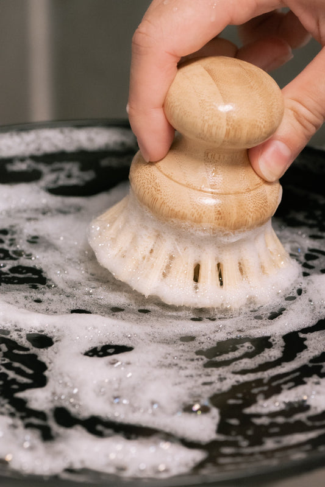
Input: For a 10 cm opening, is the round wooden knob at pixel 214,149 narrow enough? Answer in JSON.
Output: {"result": true}
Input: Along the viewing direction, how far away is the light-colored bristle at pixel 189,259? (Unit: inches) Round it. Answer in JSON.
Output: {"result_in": 10}
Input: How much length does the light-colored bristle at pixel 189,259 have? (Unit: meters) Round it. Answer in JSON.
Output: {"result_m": 0.06}
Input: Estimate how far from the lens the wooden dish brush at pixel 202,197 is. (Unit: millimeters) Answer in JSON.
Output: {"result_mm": 241}
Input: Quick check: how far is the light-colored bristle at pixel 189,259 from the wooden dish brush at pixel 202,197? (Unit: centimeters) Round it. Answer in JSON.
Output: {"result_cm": 2}
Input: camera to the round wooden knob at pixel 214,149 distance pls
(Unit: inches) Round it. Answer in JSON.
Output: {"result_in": 10}
